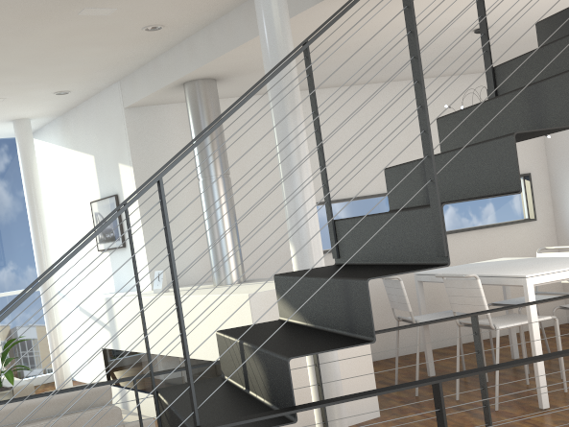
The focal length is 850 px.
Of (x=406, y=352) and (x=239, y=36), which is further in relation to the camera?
(x=406, y=352)

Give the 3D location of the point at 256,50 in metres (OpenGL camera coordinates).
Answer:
(-0.16, 0.94, -5.00)

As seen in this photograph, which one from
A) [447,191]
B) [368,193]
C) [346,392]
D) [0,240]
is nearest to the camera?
[447,191]

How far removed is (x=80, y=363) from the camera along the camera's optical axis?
791 centimetres

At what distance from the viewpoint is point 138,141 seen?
250 inches

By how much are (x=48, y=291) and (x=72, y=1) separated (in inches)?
144

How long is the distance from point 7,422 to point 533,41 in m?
4.33

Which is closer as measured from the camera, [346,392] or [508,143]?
[508,143]

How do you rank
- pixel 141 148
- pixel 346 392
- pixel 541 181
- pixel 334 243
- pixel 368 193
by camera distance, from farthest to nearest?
pixel 541 181, pixel 368 193, pixel 141 148, pixel 346 392, pixel 334 243

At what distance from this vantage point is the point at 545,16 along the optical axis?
207 inches

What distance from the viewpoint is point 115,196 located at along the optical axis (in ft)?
21.7

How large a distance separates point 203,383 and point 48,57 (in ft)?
10.0

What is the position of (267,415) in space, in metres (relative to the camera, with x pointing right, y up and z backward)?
(-0.04, -0.50, -2.07)

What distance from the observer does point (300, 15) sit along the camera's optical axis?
4.34 m

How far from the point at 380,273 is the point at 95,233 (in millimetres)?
782

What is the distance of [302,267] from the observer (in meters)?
3.85

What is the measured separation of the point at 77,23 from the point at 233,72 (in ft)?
3.97

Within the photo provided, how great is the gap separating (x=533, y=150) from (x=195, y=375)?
3.72m

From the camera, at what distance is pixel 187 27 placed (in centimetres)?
507

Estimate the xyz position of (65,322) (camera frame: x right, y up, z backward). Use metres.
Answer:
(-2.10, -1.05, -8.11)

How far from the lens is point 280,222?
6.61 meters

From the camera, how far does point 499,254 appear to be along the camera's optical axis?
7.12 m

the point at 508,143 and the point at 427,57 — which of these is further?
the point at 427,57
